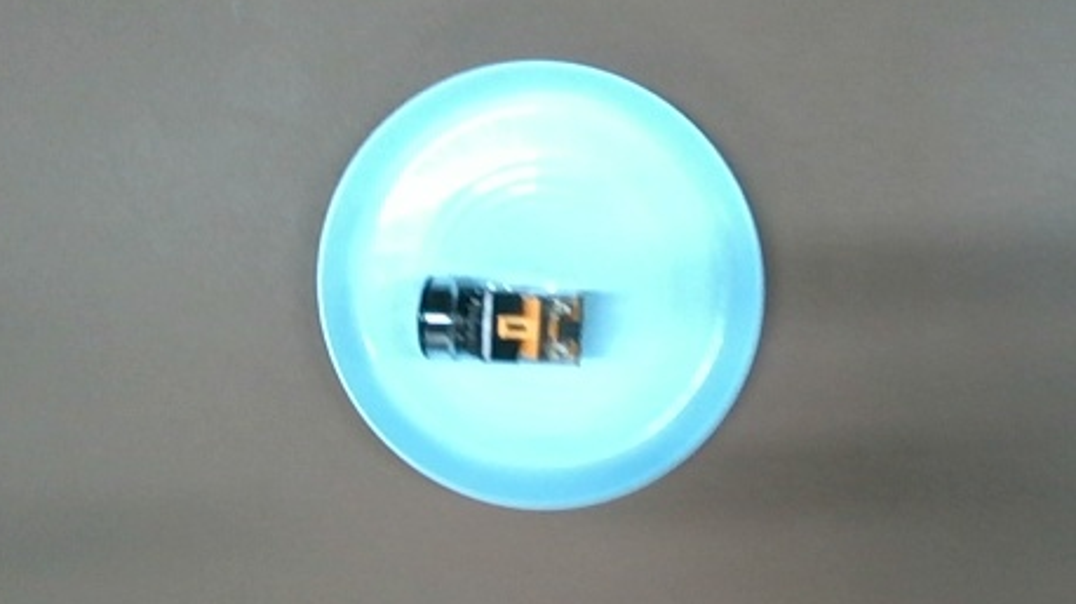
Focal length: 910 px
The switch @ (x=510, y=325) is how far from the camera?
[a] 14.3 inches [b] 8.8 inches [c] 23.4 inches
a
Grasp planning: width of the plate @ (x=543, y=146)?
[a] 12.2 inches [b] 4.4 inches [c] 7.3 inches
c
